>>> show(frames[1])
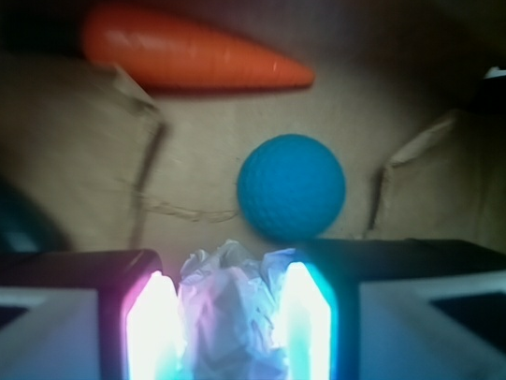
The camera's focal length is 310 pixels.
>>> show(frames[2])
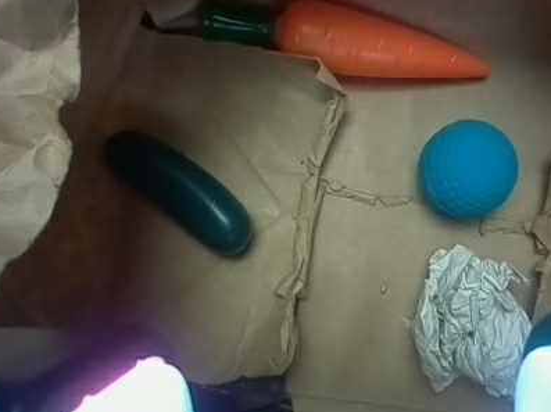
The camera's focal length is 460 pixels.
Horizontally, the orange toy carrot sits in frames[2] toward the right.
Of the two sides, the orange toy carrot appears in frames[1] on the left.
